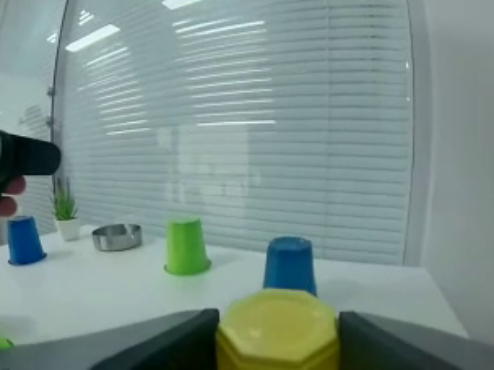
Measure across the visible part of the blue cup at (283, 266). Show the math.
Physical span ≈ 4.7 cm
Endpoints: (265, 266), (312, 266)
Span in pixels = 312 − 265 = 47 px
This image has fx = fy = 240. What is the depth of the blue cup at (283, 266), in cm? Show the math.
Distance from the camera = focal length × physical span ÷ span in pixels = 240 × 4.7 ÷ 47 = 24.0 cm
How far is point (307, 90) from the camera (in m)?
0.432
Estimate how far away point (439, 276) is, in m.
0.315
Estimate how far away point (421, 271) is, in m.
0.344
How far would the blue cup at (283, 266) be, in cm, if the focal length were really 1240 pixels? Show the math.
Distance from the camera = focal length × physical span ÷ span in pixels = 1240 × 4.7 ÷ 47 = 124.0 cm
